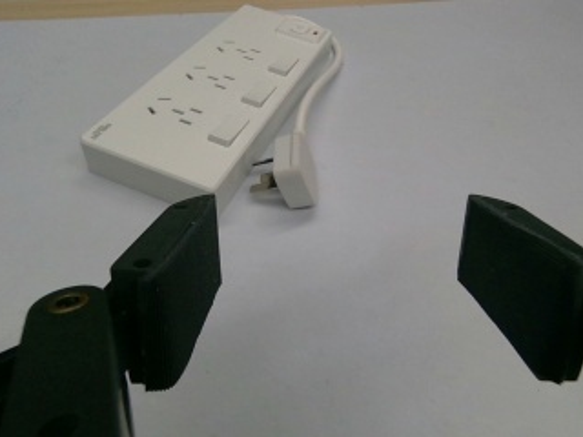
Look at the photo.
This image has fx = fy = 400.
I want to know how far the strip at column 204, row 110 is from the camera. [millimeters]
255
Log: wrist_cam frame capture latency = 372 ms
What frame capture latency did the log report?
The log reported a frame capture latency of 372 ms.
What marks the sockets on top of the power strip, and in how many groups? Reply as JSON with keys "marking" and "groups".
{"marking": "dark slots", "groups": 3}
Depth of point column 365, row 325 from the viewer in millimeters?
199
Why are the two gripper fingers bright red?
They're black, not red.
Point column 345, row 170: how much farther than point column 62, row 279 in millimeters?
71
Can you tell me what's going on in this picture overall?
A power strip with its cord and plug rests on a pale, flat surface. The two fingers of a gripper reach in from either side in the foreground, with open space between them.
